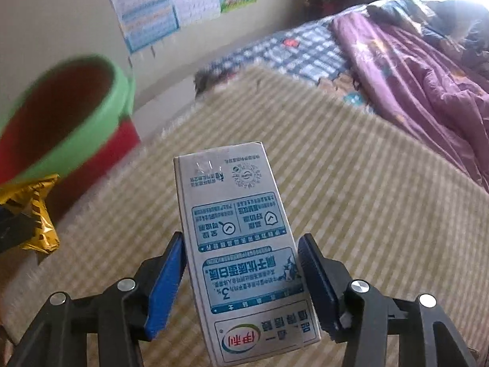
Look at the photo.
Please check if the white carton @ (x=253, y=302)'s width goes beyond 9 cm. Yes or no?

No.

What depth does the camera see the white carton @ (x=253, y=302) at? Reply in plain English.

In camera coordinates, the white carton @ (x=253, y=302) has a depth of 9.1 cm.

